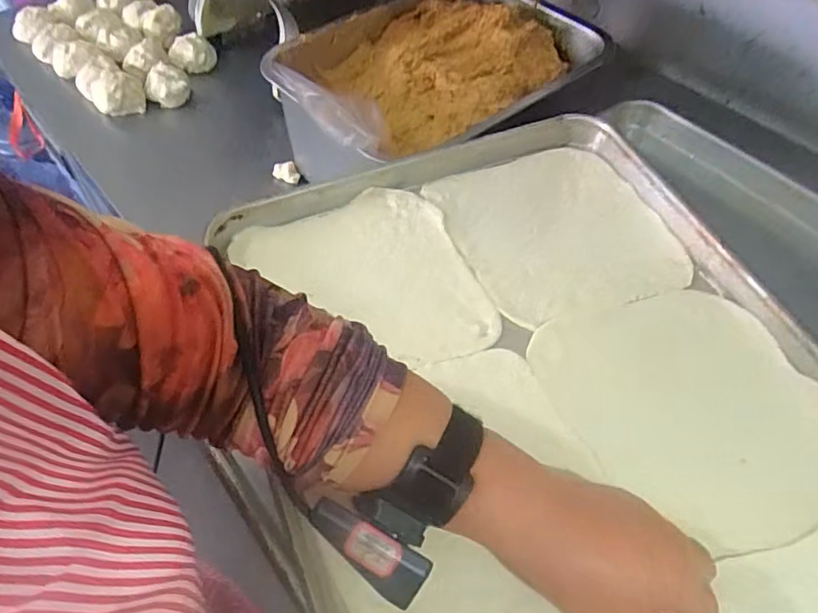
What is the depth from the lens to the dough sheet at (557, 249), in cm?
51.9
